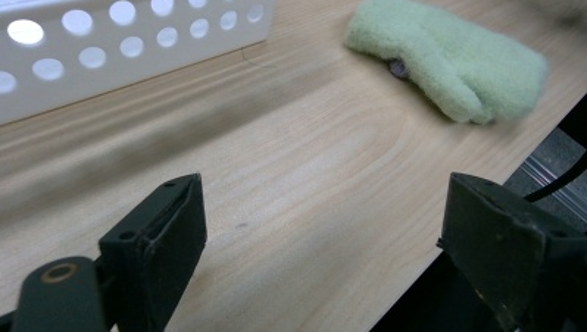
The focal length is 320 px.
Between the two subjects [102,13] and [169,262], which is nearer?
[169,262]

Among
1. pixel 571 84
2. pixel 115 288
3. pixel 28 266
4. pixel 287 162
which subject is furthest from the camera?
pixel 571 84

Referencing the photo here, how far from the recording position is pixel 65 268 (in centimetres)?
6.1

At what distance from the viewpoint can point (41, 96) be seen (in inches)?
4.86

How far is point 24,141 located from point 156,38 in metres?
0.064

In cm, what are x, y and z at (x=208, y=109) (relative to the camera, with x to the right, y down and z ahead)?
(-3.9, -2.6, 14.8)

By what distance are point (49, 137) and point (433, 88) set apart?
17.7 centimetres

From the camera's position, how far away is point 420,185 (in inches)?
5.92

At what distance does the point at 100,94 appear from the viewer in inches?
5.49

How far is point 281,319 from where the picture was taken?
109 mm

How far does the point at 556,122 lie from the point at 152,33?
0.236 m

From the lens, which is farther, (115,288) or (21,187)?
(21,187)

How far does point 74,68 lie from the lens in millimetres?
122

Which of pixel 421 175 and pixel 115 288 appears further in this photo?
pixel 421 175

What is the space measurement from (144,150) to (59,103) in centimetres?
3.9

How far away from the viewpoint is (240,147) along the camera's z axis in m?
0.141

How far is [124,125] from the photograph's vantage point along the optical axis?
0.134 m

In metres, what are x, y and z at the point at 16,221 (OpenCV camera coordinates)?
(-0.092, 0.018, 0.108)

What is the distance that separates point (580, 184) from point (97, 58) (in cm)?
142.6

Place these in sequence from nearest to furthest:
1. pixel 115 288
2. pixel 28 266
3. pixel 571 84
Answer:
pixel 115 288, pixel 28 266, pixel 571 84

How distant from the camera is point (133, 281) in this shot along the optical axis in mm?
61

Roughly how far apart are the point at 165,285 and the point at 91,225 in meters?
0.060

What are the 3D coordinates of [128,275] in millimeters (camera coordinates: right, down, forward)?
(-31, 21, 61)
